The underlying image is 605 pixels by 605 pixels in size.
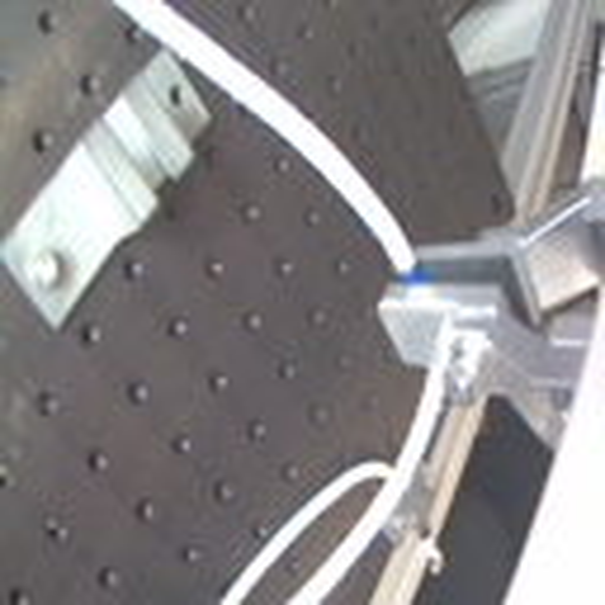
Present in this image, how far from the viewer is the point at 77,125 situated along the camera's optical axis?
16.8 cm

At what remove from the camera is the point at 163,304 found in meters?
0.19

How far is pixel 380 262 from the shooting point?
0.863 feet

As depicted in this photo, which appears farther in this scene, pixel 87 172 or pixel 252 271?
pixel 252 271

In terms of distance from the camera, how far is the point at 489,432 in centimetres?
73.6

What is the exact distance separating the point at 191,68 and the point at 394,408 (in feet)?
0.55

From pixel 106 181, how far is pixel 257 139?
3.22 inches

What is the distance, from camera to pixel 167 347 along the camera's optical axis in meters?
0.19

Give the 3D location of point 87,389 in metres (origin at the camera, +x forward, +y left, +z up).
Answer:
(0.171, 0.077, -0.023)

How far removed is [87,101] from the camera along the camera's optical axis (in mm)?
170

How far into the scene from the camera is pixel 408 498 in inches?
10.43

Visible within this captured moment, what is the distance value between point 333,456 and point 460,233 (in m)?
0.14

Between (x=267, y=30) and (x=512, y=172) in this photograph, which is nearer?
(x=267, y=30)

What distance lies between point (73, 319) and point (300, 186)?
0.368 feet

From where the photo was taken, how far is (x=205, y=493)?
20.0 centimetres

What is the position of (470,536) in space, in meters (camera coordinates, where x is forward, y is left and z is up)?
(0.512, -0.188, -0.190)

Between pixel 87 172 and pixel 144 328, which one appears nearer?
pixel 87 172

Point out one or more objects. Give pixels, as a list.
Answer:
- cable (285,129)
